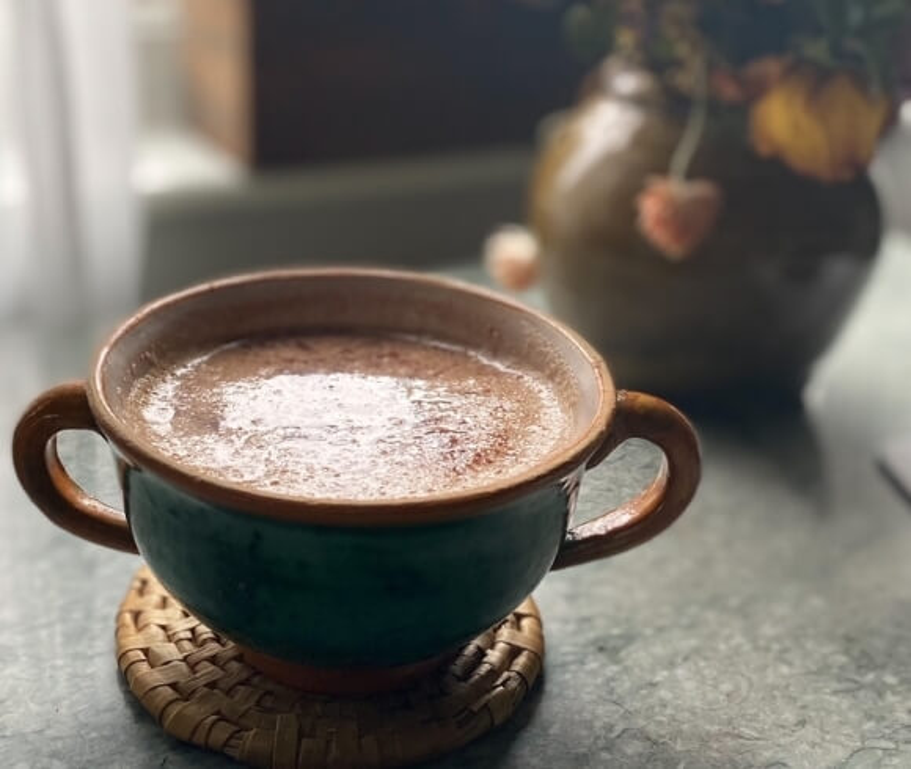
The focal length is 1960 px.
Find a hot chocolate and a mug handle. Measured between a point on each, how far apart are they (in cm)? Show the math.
Hot chocolate: pixel (351, 415), depth ≈ 49.4 cm
Mug handle: pixel (654, 496), depth ≈ 49.2 cm
Gap across the image ≈ 7.9 cm
Depth gap = 49.4 - 49.2 = 0.2 cm
Straight-line distance = √(gap across the image² + depth gap²) = √(7.9² + 0.2²) = 7.9 cm
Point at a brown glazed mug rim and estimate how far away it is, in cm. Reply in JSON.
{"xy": [355, 507], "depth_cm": 43.0}
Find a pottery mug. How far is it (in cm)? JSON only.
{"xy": [352, 546], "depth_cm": 43.6}
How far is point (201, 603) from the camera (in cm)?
45.6
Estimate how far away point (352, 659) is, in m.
0.456
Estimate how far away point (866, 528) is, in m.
0.596
